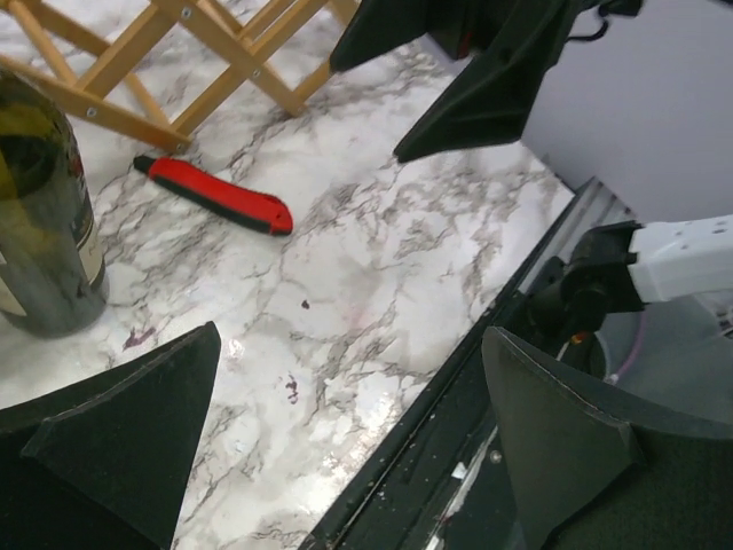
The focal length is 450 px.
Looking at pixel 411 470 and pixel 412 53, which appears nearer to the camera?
pixel 411 470

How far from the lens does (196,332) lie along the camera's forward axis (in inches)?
5.30

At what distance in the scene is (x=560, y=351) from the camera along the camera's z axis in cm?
53.3

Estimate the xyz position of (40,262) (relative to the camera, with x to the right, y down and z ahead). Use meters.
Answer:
(-0.184, -0.010, 0.248)

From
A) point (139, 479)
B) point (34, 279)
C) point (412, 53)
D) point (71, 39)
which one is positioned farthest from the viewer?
point (412, 53)

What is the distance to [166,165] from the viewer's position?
1.388 ft

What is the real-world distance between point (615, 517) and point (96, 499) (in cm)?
9.1

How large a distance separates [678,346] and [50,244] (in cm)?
72.1

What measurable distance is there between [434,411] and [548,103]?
0.51 m

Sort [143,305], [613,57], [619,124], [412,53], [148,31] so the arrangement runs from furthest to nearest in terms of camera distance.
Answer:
[412,53]
[619,124]
[613,57]
[143,305]
[148,31]

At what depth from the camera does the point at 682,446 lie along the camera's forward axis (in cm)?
5.6

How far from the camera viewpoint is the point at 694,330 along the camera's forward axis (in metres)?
0.65

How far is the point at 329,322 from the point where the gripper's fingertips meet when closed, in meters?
0.29

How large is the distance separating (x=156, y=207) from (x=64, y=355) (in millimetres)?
152

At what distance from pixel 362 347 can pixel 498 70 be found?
0.28m

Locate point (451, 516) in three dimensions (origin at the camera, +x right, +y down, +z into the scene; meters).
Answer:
(0.073, 0.210, 0.398)

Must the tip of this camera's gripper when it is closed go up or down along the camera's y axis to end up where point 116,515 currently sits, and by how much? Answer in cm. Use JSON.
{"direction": "down", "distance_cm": 2.8}

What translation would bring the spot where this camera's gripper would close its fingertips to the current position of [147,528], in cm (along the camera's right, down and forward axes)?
(-4.4, 3.8, -4.7)

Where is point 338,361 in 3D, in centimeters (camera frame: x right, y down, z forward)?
(-3.0, 7.6, 42.3)

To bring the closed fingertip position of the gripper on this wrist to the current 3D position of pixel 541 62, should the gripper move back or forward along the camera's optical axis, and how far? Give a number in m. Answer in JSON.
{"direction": "forward", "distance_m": 0.085}

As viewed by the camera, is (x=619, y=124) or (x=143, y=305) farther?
(x=619, y=124)

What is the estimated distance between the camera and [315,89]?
0.52 meters

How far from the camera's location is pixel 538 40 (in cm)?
22.3

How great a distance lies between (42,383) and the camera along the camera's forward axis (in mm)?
327

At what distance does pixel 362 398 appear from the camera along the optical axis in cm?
41.7

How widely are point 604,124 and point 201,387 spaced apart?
69.8cm

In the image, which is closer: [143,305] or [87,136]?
[143,305]
